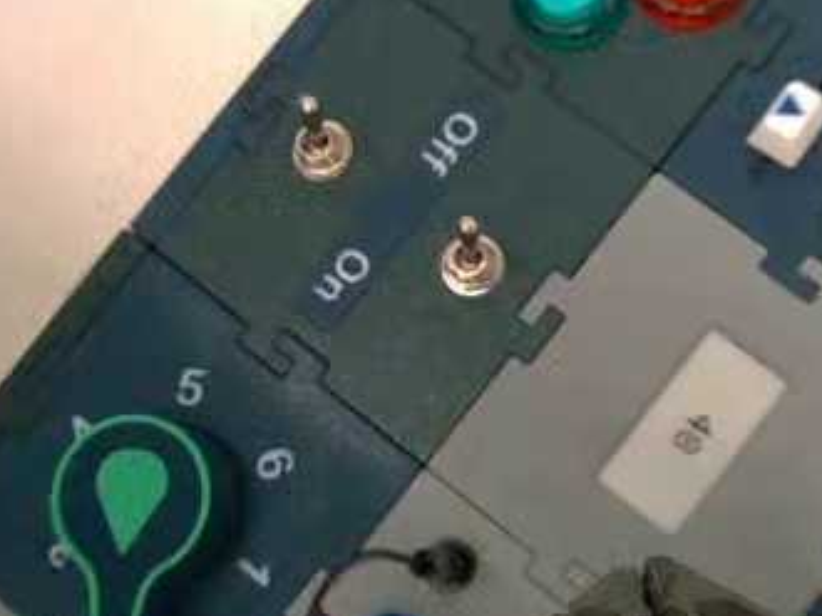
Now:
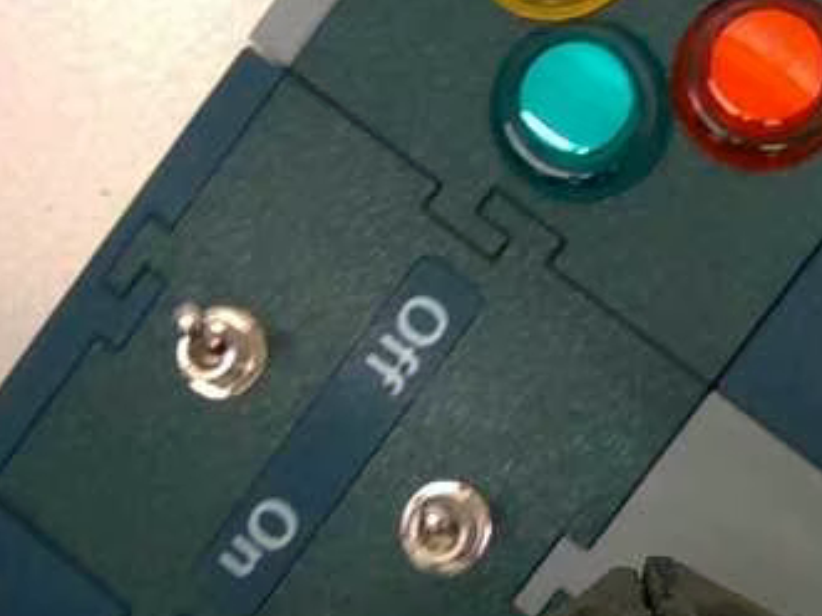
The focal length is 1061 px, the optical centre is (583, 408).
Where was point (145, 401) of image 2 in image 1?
[267, 184]
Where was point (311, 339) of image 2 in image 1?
[384, 140]
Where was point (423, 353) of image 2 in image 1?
[460, 150]
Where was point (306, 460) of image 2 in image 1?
[377, 221]
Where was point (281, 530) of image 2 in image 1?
[358, 269]
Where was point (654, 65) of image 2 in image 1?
out of view
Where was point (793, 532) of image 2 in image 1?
[711, 264]
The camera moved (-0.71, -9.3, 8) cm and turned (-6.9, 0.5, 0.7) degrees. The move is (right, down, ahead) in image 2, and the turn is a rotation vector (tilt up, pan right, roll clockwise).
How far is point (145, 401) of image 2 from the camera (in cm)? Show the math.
In image 1: (267, 184)
Lens distortion: small
Corrected for the turn = (267, 184) rotated by (6.9, -0.5, -0.7) degrees = (242, 50)
Parallax in y = 50 - 401 = -351 px
Pixels from centre = 50 - 408 = -358 px
Depth = (focal length * move down - pixels from centre * move ahead) / parallax = (1061 * (-9.3) - (-358) * 8) / (-351) = (-9867.3 - (-2864)) / (-351) = -7003.3 / (-351) = 20.0 cm
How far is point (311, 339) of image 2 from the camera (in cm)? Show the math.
In image 1: (384, 140)
Lens distortion: small
Corrected for the turn = (384, 140) rotated by (6.9, -0.5, -0.7) degrees = (362, 1)
Parallax in y = 1 - 339 = -338 px
Pixels from centre = 1 - 408 = -407 px
Depth = (focal length * move down - pixels from centre * move ahead) / parallax = (1061 * (-9.3) - (-407) * 8) / (-338) = (-9867.3 - (-3256)) / (-338) = -6611.3 / (-338) = 19.6 cm
